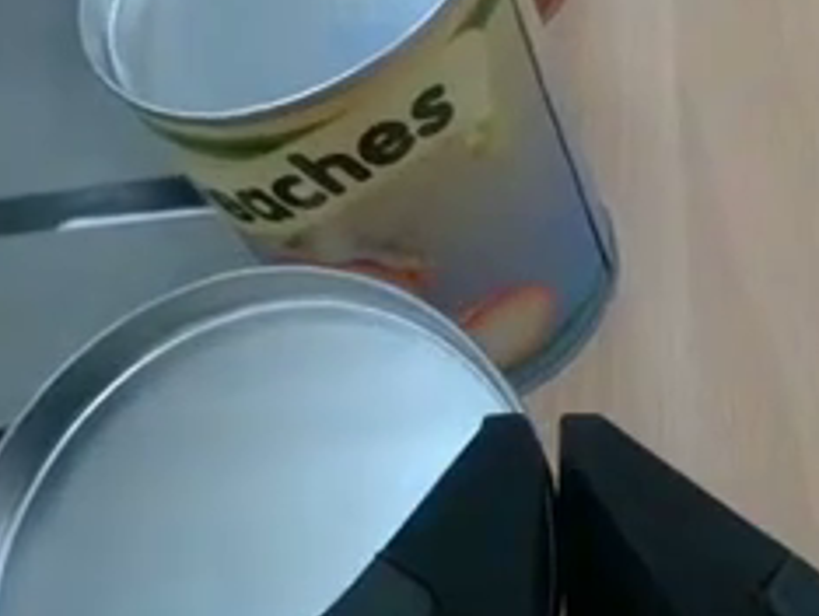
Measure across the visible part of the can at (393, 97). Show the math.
Physical size ≈ 5.2 cm
Edges: (181, 165), (534, 52)
Size in pixels = √((534 − 181)² + (165 − 52)²) = 371 px
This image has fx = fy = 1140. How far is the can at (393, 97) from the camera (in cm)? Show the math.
Distance from the camera = focal length × physical size / size in pixels = 1140 × 5.2 / 371 = 16.0 cm
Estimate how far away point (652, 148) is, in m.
0.234
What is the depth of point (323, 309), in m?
0.129
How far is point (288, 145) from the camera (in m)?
0.149
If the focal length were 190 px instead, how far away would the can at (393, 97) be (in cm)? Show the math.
Distance from the camera = focal length × physical size / size in pixels = 190 × 5.2 / 371 = 2.7 cm
